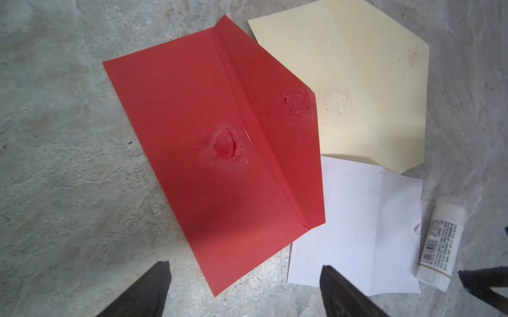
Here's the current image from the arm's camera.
### Imagine looking back at the camera from the far side of the scene. Would the red envelope at 214,153 be on your left or right compared to the cream envelope at 371,90?
Options: right | left
right

### From the camera's view, the space between the letter at 357,228 and the red envelope at 214,153 lies on which side of the red envelope at 214,153, right or left?
Options: left | right
right

### Should a stitched panorama frame go on the left or right edge to reveal more space on the side of the gripper opposite the letter at 357,228?
Options: left | right
left

### Would turning the camera left reduce the error in centring the cream envelope at 371,90?
Options: no | yes
no

